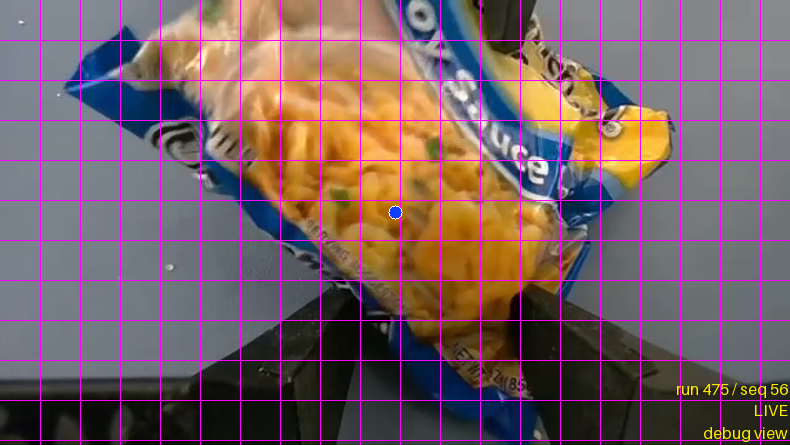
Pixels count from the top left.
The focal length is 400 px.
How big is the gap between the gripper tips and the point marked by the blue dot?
Around 36 mm.
